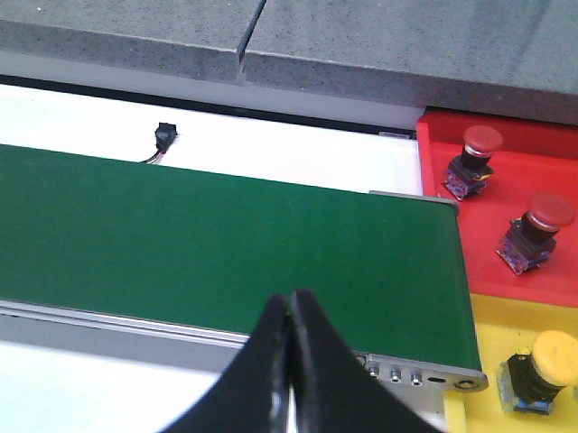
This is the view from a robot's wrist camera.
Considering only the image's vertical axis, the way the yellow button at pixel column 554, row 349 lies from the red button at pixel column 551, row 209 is down.
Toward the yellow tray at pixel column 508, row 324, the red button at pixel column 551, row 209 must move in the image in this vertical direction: down.
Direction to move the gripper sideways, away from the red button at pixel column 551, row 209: left.
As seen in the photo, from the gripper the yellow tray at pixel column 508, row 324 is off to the right.
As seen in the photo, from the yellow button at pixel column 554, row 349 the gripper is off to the left.
